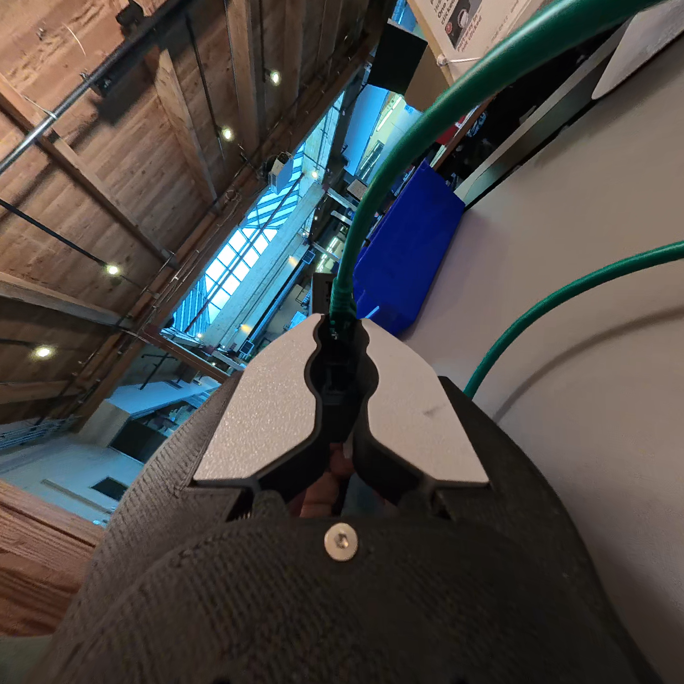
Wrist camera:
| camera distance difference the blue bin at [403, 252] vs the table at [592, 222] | 0.2 metres. |
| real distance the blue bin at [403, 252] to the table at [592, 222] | 0.2 metres. |
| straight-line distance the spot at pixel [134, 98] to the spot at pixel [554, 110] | 4.1 metres. |
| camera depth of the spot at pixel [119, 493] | 3.9 metres. |
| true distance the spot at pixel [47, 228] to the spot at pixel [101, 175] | 0.8 metres. |
